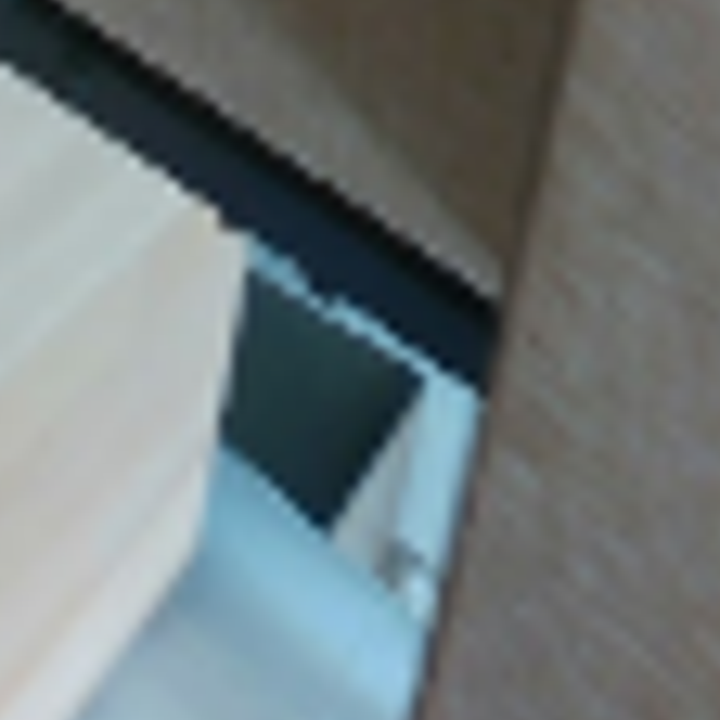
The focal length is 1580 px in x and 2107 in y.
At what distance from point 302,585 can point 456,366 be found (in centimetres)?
46.7

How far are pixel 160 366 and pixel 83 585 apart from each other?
0.082m

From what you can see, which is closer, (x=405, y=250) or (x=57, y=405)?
(x=405, y=250)

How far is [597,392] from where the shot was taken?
20.6cm

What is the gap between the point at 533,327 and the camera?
0.208 meters

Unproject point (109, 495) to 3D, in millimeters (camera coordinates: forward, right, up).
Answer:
(733, -115, -46)

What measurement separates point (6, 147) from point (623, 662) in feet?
1.234

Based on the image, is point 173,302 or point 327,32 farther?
point 173,302

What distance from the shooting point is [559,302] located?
0.673ft

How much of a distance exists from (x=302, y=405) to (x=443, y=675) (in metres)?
1.075

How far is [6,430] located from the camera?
24.17 inches

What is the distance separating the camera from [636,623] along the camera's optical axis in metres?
0.212

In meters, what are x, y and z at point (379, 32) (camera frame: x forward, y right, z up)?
(0.410, 0.005, 0.064)

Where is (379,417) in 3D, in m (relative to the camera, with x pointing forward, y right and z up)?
(1.309, 0.016, -0.035)

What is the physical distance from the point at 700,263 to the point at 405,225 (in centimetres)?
22.6

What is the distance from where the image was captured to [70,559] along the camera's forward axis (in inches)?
28.07

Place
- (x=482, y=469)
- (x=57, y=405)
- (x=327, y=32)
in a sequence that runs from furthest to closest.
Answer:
(x=57, y=405), (x=327, y=32), (x=482, y=469)

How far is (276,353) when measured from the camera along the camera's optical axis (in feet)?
4.355

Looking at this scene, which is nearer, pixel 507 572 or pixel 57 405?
pixel 507 572

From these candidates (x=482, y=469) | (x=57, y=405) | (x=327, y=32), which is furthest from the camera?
(x=57, y=405)

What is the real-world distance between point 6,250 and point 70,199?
4.2 centimetres

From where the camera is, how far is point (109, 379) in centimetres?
69.2

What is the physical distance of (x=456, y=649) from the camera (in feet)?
0.738
